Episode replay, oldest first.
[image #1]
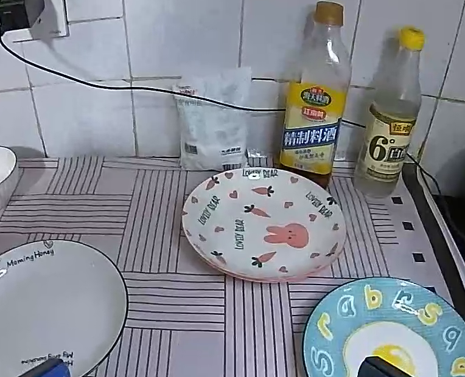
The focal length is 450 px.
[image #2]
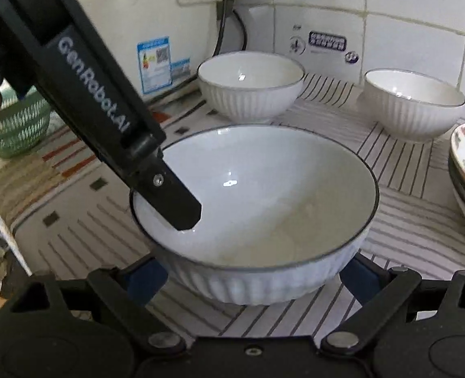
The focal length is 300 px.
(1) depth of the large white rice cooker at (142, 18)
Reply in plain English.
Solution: The large white rice cooker at (142, 18) lies at roughly 11.8 in from the camera.
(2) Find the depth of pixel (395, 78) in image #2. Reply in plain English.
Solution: The camera sees pixel (395, 78) in image #2 at a depth of 12.2 in.
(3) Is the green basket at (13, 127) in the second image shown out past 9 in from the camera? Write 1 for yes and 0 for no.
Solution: 1
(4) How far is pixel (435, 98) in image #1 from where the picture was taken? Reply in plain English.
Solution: The camera is separated from pixel (435, 98) in image #1 by 25.0 in.
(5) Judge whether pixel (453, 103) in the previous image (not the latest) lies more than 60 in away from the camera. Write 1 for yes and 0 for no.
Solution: 0
